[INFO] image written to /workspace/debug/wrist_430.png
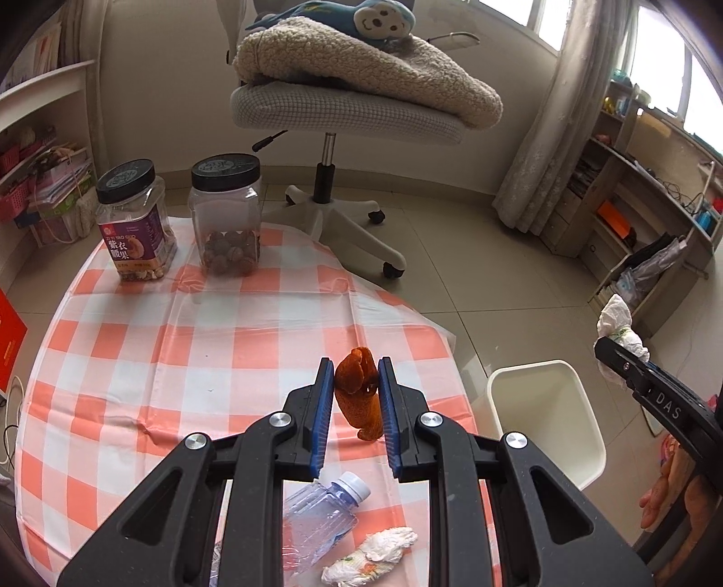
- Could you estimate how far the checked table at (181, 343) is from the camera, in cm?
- 29.2 cm
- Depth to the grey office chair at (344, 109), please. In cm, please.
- 35.3 cm
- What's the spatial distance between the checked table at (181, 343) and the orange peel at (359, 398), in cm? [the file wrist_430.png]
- 28.3 cm
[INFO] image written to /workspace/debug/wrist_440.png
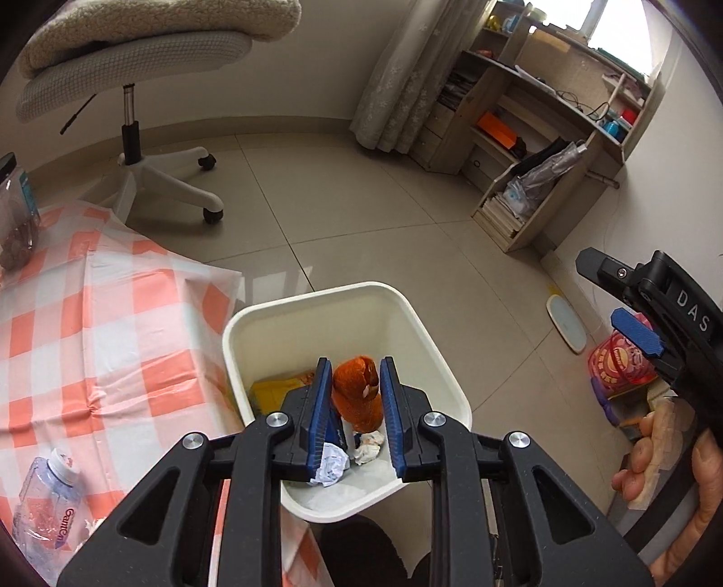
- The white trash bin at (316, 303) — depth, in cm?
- 31.8 cm
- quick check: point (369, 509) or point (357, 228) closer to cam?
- point (369, 509)
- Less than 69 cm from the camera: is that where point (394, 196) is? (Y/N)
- N
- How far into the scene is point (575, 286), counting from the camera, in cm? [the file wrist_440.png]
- 104.0 cm
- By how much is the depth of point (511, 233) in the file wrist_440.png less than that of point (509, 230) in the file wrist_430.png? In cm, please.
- 26.5 cm
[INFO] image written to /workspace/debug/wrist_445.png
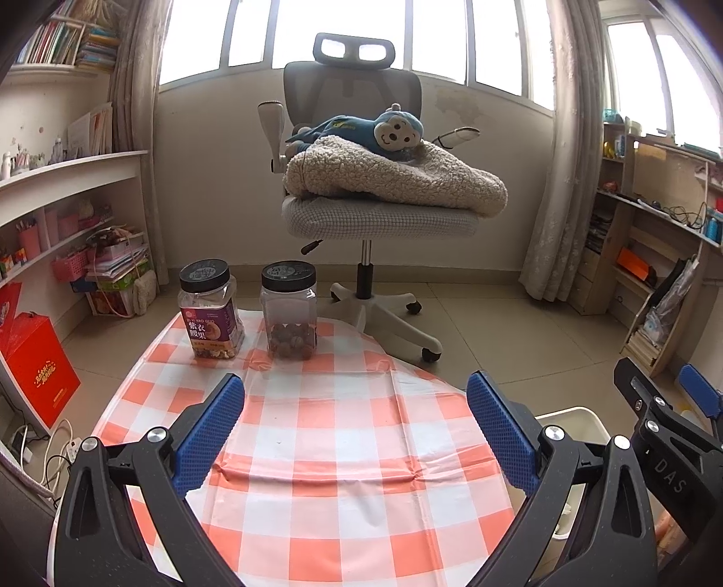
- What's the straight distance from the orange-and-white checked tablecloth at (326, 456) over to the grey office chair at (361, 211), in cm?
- 43.4 cm
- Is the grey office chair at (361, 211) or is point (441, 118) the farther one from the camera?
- point (441, 118)
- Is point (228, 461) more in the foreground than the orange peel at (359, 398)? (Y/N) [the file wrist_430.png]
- Y
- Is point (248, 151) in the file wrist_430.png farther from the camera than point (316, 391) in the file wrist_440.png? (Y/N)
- Y
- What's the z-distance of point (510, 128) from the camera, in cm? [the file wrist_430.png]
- 108.5 cm
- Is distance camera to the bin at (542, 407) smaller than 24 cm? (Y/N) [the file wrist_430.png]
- N
